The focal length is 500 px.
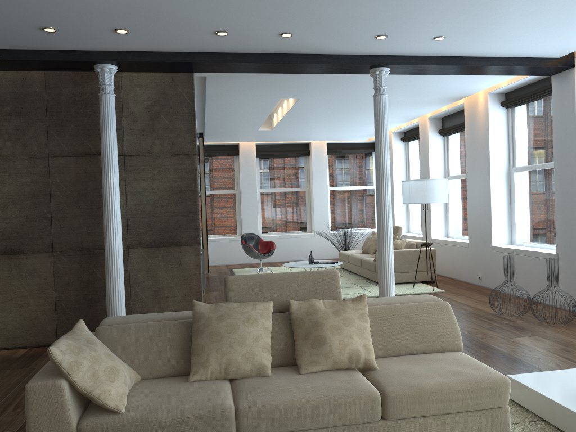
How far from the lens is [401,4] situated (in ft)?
13.3

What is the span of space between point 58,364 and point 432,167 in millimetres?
8359

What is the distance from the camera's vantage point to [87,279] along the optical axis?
17.5 ft

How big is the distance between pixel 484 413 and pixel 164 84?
441 centimetres

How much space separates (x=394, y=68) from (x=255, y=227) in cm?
739

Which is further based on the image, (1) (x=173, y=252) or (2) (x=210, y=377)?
(1) (x=173, y=252)

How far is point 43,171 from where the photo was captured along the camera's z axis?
525 centimetres

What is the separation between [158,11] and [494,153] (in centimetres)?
556

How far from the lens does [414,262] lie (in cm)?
838

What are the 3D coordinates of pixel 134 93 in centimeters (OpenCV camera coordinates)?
(-166, -132, 540)

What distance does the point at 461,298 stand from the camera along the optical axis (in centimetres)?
703

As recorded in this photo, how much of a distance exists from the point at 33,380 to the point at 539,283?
243 inches

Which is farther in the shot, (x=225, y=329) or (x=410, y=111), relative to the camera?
(x=410, y=111)

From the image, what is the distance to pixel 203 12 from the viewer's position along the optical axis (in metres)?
4.06

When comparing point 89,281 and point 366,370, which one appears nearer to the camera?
point 366,370

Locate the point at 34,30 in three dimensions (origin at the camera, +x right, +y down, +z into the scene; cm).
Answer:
(-220, -161, 433)

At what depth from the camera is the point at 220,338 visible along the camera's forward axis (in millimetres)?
2964

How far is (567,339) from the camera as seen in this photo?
4.85m

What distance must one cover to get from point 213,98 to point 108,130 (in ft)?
8.03

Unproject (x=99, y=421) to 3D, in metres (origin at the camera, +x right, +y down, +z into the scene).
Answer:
(-0.93, 1.01, 2.46)

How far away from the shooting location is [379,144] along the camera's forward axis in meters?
5.58

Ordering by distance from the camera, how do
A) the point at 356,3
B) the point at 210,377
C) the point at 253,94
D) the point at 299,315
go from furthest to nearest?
1. the point at 253,94
2. the point at 356,3
3. the point at 299,315
4. the point at 210,377

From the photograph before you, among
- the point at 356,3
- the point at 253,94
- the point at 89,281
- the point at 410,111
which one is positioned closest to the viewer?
the point at 356,3
